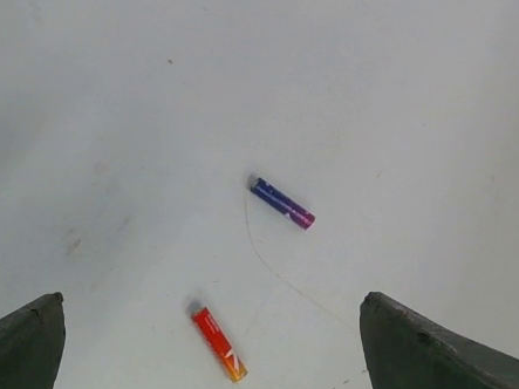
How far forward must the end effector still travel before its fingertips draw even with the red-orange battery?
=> 0.062 m
